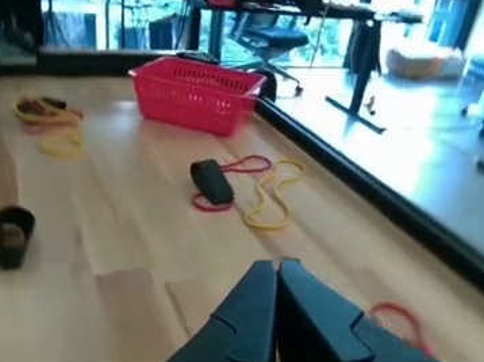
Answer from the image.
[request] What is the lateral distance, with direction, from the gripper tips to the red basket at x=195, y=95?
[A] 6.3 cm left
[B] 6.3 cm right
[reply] A
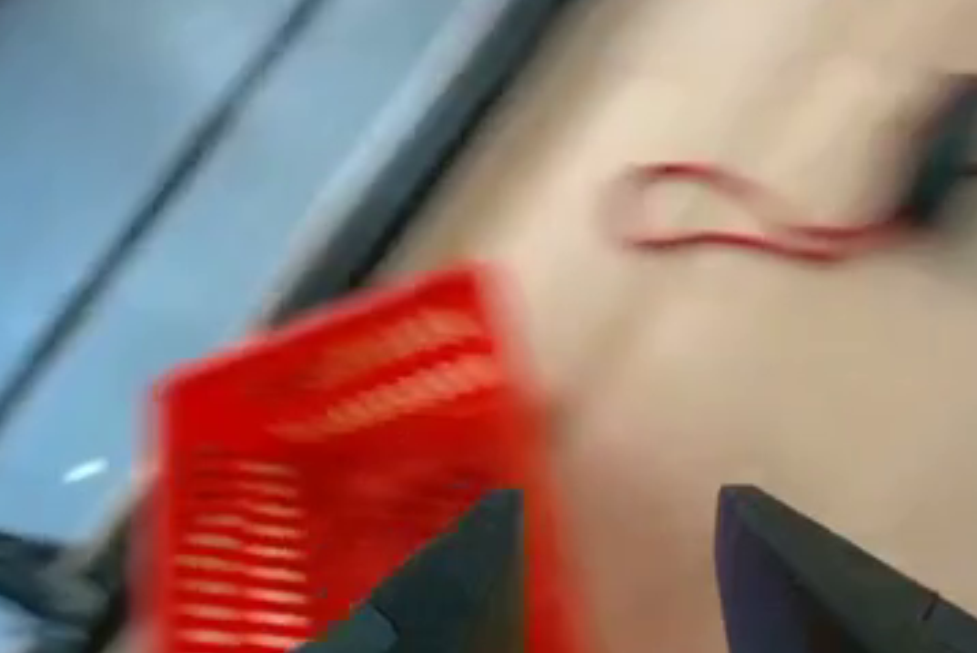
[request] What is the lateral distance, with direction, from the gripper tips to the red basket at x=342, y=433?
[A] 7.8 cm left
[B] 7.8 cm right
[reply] A
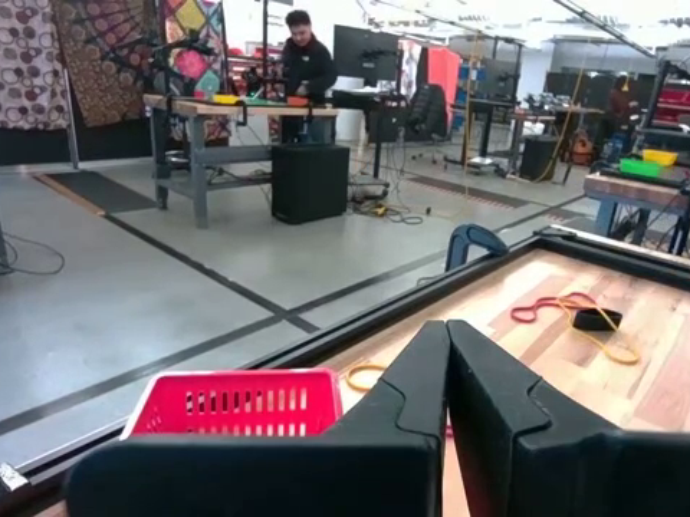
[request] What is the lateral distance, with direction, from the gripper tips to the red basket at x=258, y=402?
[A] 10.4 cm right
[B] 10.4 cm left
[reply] B
